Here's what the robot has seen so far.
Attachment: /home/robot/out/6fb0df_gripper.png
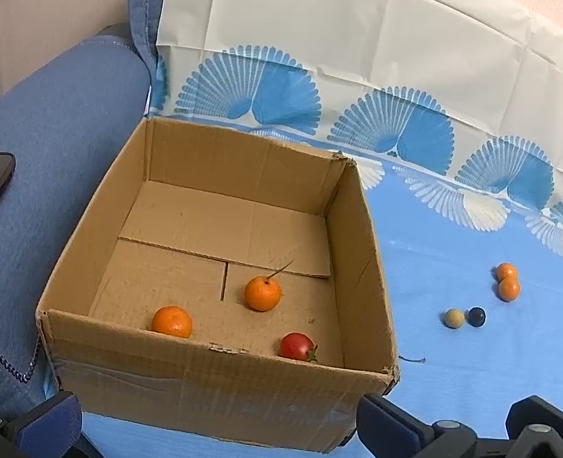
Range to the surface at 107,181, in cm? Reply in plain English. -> From the lens, the surface at 107,181 is about 40.3 cm away.
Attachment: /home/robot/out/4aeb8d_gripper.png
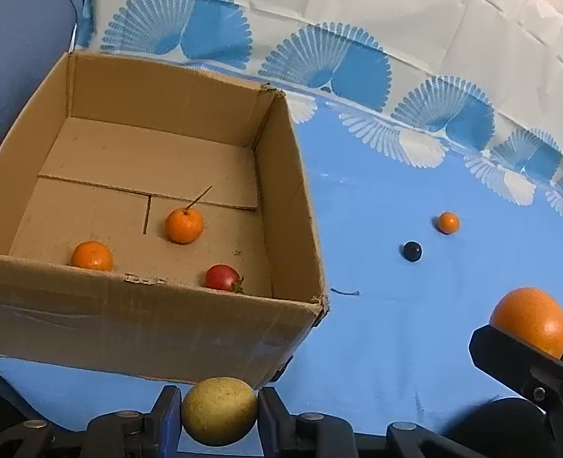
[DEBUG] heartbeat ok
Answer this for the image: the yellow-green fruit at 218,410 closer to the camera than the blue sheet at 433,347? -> Yes
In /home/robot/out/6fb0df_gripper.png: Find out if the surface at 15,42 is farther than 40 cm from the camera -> Yes
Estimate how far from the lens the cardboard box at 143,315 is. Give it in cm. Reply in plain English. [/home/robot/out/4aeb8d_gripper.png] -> The cardboard box at 143,315 has a depth from the camera of 28.4 cm.
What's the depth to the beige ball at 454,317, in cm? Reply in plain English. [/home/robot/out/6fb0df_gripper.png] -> The camera depth at the beige ball at 454,317 is 53.6 cm.
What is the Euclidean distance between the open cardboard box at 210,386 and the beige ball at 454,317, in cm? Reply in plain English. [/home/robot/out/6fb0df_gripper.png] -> In the real scene, the open cardboard box at 210,386 and the beige ball at 454,317 are separated by 37.3 cm, point to point.
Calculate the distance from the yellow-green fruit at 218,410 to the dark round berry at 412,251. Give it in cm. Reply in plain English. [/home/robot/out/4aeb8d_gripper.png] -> Between the yellow-green fruit at 218,410 and the dark round berry at 412,251, the distance is 50.2 cm.
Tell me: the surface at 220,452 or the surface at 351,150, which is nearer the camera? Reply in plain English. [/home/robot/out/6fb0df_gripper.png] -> Out of the surface at 220,452 and the surface at 351,150, closest to the camera is the surface at 220,452.
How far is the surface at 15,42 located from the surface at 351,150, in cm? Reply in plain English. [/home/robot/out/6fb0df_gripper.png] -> From the surface at 15,42 to the surface at 351,150 it is 85.6 cm.
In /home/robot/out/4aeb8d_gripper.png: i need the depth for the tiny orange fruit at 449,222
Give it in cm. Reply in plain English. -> The distance between the lens and the tiny orange fruit at 449,222 is 65.0 cm.
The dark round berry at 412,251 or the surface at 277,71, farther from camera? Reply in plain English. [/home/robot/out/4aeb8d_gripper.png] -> When the dark round berry at 412,251 and the surface at 277,71 are compared by camera distance, the farther is the surface at 277,71.
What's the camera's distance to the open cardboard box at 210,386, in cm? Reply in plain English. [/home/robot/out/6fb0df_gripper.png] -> From the lens, the open cardboard box at 210,386 is about 30.3 cm away.
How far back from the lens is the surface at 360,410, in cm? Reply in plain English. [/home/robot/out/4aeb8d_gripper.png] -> From the lens, the surface at 360,410 is about 39.6 cm away.
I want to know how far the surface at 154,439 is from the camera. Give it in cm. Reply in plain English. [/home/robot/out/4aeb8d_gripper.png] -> Along the camera's viewing axis, the surface at 154,439 is 9.0 cm out.
